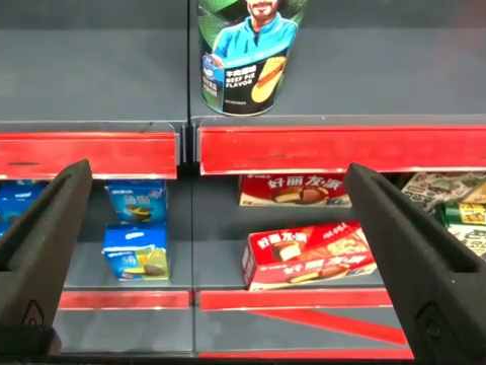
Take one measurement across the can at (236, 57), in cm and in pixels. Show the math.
Real size: about 6.6 cm
Endpoints: (201, 57), (288, 57)
Apparent size = 288 - 201 = 87 px
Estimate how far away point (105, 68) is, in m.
0.30
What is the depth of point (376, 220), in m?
0.10
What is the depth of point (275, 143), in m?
0.29
